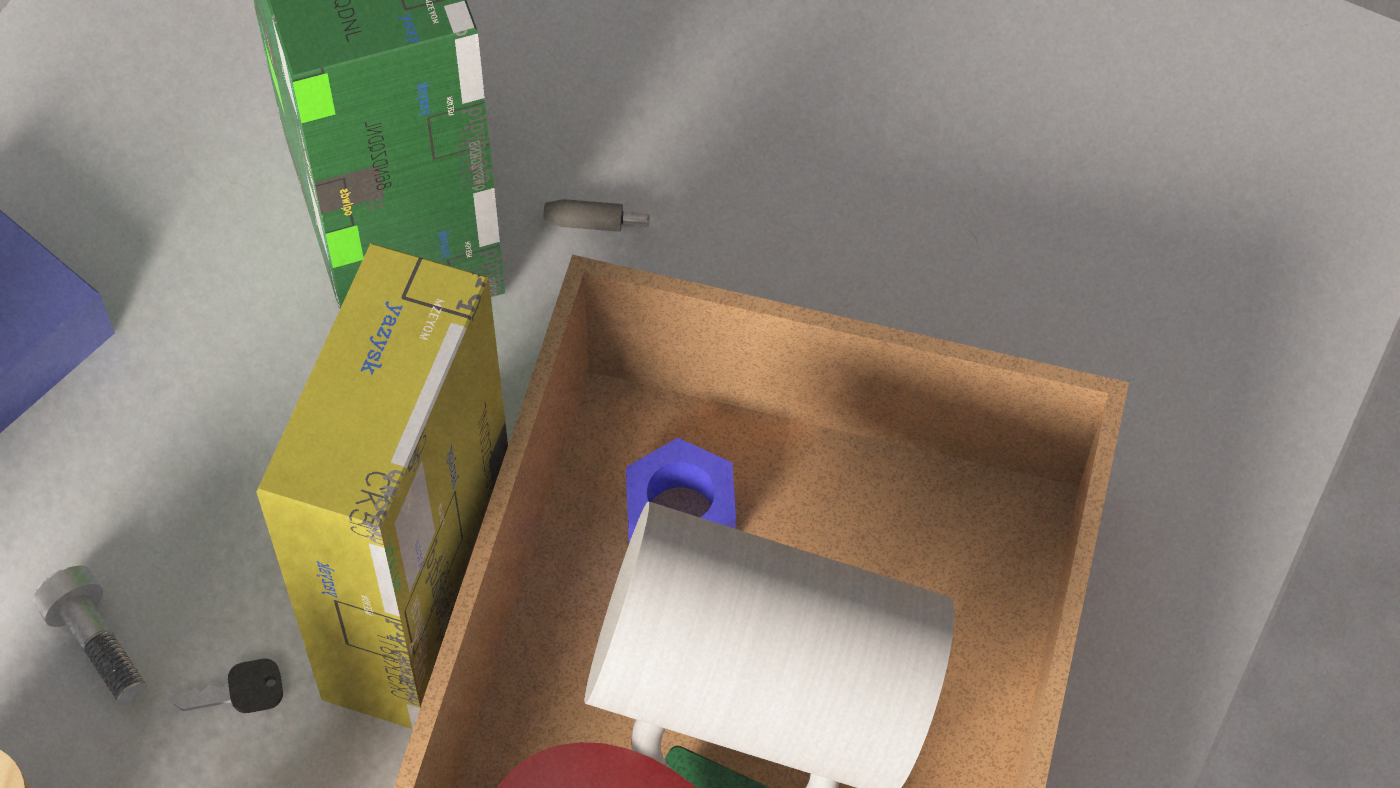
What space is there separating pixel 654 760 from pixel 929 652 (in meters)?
0.102

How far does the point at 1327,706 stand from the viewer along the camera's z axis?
172.0 centimetres

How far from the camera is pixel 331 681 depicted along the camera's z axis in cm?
88.7

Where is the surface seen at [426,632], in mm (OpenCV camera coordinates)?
(-91, 80, 857)

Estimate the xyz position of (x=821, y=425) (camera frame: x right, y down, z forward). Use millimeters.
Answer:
(45, 12, 959)

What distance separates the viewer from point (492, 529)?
2.815ft

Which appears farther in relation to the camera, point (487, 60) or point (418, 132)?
point (487, 60)

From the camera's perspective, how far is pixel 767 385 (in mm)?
943

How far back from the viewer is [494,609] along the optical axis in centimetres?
88.6

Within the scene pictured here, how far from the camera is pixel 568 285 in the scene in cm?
90.4

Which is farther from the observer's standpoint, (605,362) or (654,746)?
(605,362)

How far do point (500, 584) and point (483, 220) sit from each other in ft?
0.460

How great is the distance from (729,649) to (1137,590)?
20.9cm

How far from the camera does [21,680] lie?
2.987 ft

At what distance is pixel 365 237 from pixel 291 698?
0.546 feet

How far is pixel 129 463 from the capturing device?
3.124 ft

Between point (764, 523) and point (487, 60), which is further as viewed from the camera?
point (487, 60)
